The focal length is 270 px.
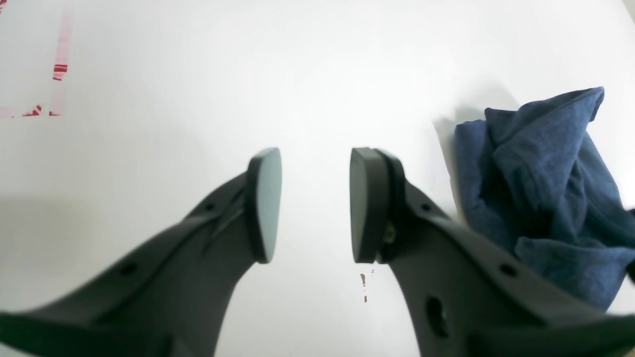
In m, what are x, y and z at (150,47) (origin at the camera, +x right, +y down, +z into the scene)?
(-0.161, -0.125, 0.249)

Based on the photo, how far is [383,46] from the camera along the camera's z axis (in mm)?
312

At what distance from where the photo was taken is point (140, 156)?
22.2cm

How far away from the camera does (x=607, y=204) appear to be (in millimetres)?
303

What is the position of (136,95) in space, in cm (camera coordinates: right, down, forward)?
(-16.4, -7.5, 23.5)

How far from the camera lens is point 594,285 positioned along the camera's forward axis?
0.241 metres

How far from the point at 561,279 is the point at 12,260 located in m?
0.442

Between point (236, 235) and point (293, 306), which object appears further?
point (293, 306)

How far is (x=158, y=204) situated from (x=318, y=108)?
167mm

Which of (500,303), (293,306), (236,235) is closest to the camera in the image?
(500,303)

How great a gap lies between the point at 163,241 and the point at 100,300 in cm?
1.9

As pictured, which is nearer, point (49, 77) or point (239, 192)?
point (239, 192)

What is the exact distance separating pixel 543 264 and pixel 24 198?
43.5 cm

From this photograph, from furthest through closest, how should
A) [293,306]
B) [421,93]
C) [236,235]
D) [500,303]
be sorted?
1. [421,93]
2. [293,306]
3. [236,235]
4. [500,303]

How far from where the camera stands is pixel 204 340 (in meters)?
0.073

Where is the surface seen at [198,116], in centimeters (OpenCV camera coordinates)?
(-11.2, -5.9, 24.2)

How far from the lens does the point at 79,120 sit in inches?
8.62

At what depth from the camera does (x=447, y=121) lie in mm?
304

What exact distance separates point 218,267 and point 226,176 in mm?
166

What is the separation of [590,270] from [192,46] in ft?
1.397

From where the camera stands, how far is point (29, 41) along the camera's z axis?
227 mm

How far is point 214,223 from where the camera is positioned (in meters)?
0.078

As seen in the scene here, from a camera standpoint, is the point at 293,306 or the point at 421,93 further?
the point at 421,93
